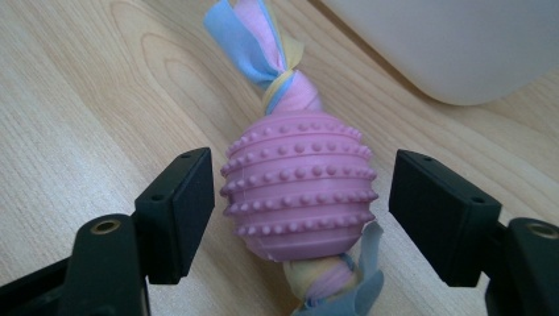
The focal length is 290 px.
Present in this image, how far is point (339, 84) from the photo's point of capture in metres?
0.157

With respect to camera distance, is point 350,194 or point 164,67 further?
point 164,67

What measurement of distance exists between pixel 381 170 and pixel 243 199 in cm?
9.1

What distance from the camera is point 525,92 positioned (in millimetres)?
166

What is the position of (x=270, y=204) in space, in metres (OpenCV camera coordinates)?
(-0.002, 0.012, 0.072)

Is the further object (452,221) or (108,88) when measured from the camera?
(108,88)

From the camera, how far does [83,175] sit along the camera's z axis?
5.15 inches

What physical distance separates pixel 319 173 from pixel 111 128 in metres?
0.115

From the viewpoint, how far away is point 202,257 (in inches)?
4.90

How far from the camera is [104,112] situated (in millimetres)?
141

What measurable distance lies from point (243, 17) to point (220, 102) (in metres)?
0.054

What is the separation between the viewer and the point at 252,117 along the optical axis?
14.7 cm

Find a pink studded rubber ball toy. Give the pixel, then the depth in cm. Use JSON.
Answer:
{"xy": [299, 183], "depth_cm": 7.3}

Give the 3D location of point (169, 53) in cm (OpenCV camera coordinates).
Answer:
(-5.9, -5.7, 15.5)

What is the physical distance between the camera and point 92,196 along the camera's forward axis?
12.8cm

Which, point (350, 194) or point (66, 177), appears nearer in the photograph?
point (350, 194)

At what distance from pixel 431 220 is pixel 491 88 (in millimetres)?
93

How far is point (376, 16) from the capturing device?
140 millimetres
